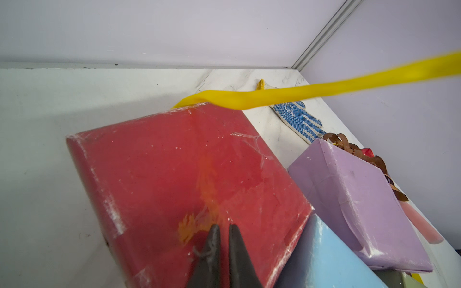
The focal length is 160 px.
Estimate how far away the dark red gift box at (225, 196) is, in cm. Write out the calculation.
Physical span ≈ 14.1 cm
Edge pixels: (101, 228), (293, 180)
Span in the image = √((293 - 101)² + (228 - 180)²) = 198 px
Depth = focal length × physical span / span in the image = 160 × 14.1 / 198 = 11.4 cm
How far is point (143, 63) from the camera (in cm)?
27.8
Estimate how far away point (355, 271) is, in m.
0.132
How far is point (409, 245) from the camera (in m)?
0.190
